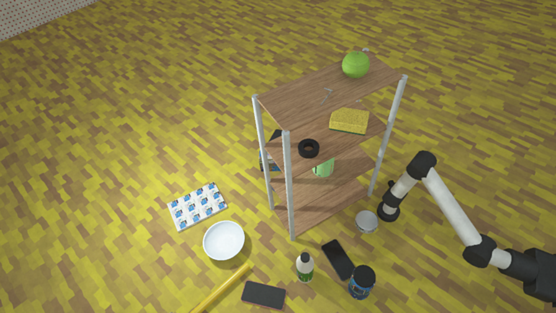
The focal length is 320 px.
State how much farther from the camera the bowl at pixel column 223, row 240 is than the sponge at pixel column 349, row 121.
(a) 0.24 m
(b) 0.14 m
a

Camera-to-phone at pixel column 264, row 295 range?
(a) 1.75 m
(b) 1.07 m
b

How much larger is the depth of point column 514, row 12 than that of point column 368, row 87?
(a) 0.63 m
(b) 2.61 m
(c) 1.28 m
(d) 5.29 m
c

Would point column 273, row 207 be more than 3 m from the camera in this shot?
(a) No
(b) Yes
a

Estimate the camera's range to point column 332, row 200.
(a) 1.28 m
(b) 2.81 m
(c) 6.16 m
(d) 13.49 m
a

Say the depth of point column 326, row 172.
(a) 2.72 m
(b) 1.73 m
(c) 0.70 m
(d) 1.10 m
d

